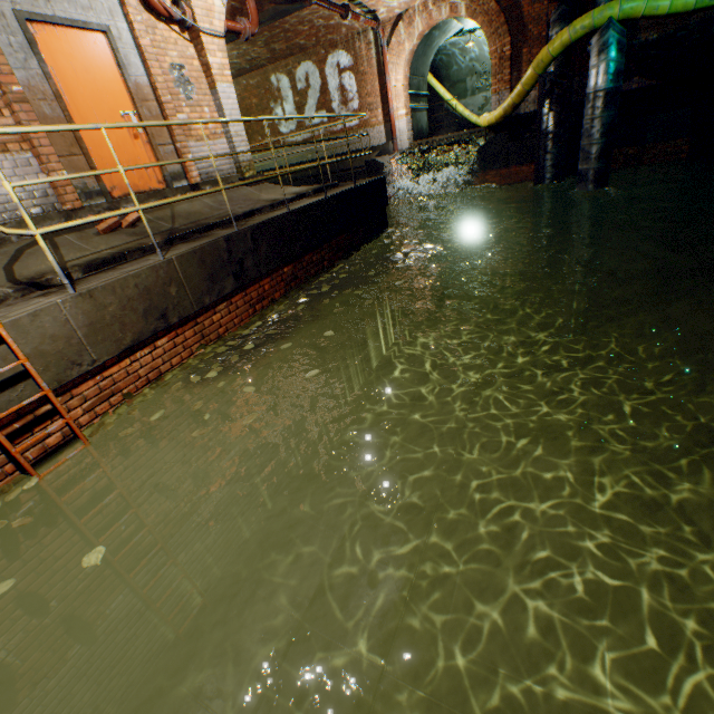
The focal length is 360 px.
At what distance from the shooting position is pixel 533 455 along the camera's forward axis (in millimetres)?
7203

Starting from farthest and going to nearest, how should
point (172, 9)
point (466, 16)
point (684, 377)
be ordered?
1. point (466, 16)
2. point (684, 377)
3. point (172, 9)

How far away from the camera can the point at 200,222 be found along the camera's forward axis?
18.9 feet

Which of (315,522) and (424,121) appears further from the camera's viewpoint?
(424,121)

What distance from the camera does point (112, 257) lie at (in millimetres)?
4324

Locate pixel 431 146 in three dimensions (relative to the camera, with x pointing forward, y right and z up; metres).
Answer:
(14.45, 3.00, 8.51)

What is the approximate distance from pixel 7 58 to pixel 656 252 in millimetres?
15096

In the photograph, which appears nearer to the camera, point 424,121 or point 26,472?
point 26,472

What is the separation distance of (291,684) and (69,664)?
2500mm

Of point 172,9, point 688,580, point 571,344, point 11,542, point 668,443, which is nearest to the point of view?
point 11,542

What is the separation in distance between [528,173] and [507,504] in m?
10.2

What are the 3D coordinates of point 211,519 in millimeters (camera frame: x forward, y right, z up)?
(4977, -2030, -2263)

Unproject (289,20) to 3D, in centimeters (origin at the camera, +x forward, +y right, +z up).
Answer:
(1187, -224, 1118)

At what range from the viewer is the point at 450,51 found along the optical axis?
1942 cm

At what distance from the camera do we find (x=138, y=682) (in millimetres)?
4211

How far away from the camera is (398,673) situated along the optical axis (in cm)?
460

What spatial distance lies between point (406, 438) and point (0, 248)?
717 centimetres

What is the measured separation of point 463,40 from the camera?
18500 mm

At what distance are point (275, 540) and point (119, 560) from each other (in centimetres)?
238

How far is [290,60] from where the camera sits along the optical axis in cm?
1483

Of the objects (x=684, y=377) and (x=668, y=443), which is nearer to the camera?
(x=668, y=443)

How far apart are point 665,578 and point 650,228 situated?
398 inches

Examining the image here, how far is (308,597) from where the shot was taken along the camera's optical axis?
5.24 meters
